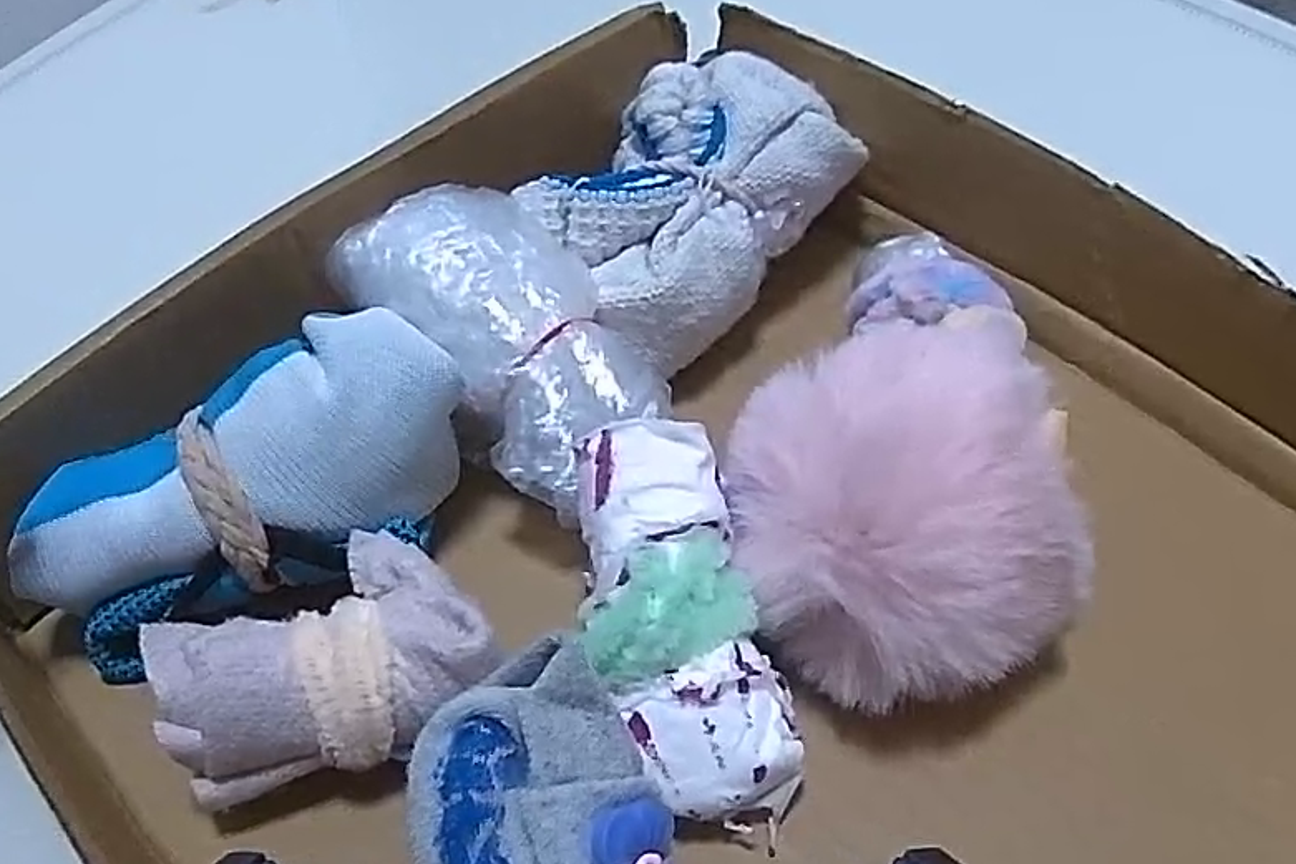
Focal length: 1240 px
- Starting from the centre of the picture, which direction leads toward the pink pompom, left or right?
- Right.
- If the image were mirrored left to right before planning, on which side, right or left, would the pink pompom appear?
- Left.
